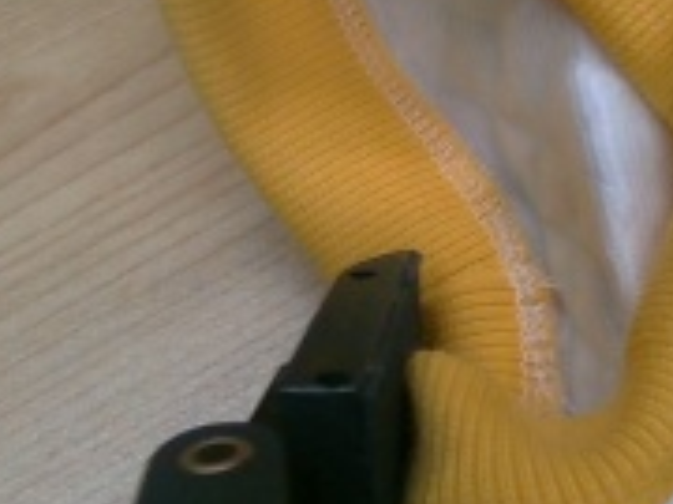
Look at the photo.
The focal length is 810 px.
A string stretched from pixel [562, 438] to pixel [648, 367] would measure 1 cm.
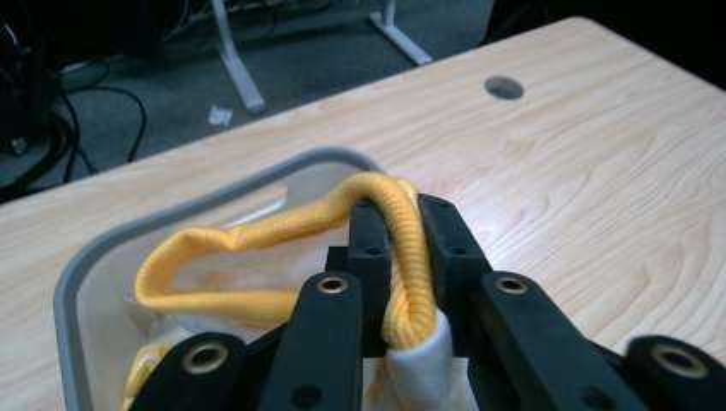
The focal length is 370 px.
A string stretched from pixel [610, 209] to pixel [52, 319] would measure 47 cm.
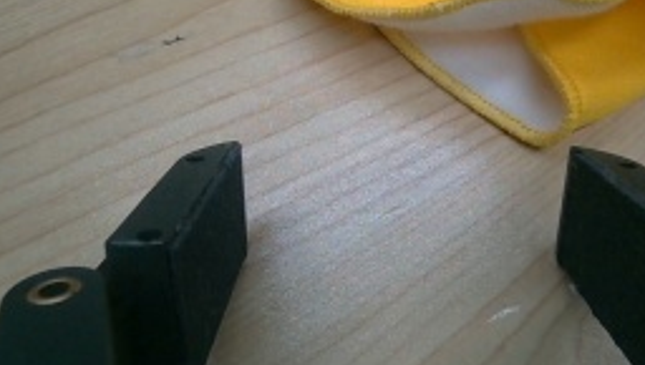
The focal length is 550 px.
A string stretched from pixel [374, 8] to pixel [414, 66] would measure 2 cm.
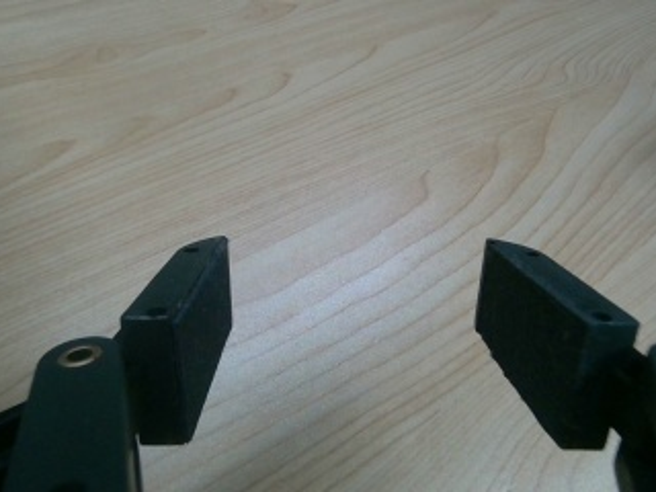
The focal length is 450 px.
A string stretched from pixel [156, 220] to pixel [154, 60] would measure 11 cm.
